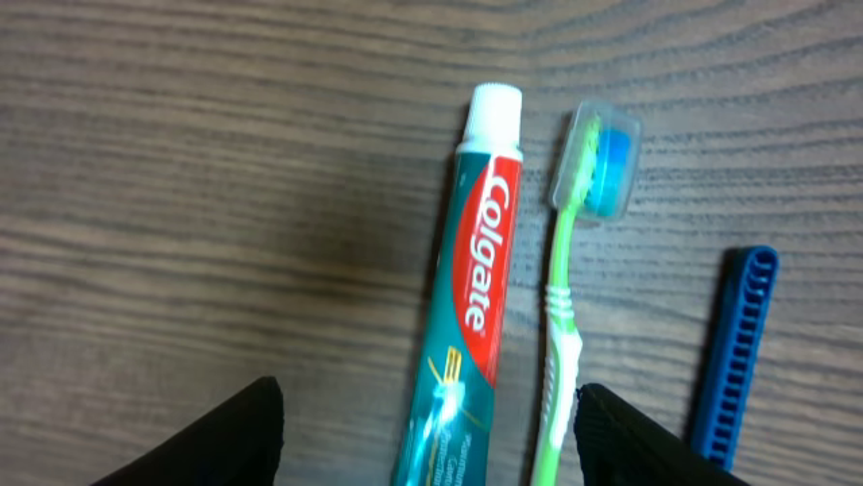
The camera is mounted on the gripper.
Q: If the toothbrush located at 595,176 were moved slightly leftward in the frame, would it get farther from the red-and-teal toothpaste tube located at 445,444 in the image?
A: no
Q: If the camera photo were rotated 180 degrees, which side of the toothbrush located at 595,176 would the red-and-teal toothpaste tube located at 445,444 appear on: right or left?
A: right
